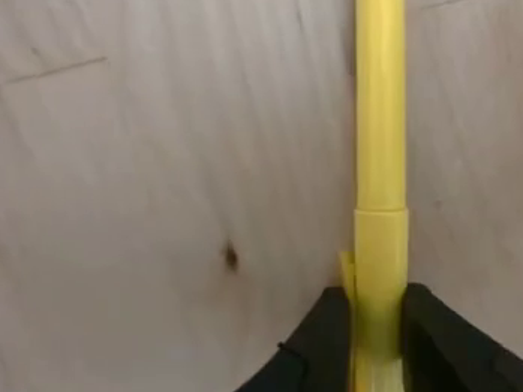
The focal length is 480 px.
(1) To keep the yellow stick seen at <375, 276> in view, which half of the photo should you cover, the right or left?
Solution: left
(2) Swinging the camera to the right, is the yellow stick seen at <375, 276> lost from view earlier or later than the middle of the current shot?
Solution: later
